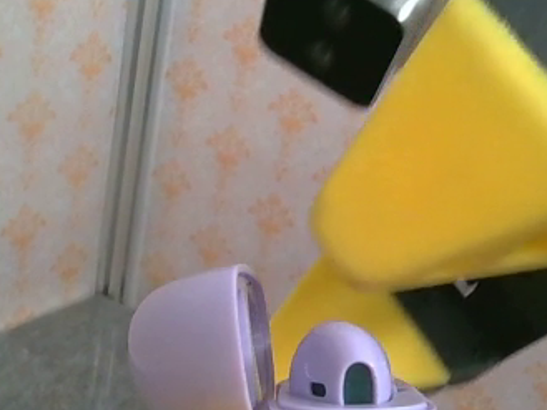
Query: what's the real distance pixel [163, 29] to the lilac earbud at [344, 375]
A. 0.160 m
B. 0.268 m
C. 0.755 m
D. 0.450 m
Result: C.
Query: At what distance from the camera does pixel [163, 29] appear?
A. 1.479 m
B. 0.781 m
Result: B.
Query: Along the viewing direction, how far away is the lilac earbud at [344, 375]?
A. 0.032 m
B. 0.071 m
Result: B.
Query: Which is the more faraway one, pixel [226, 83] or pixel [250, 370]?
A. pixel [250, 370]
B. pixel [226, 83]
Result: B.
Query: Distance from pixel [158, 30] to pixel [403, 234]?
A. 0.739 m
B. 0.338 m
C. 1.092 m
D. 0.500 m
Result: A.
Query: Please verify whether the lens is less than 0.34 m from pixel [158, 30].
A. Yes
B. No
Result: B.
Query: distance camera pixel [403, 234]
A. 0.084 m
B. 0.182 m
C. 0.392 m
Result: A.
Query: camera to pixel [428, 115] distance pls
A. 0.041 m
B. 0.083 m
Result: B.
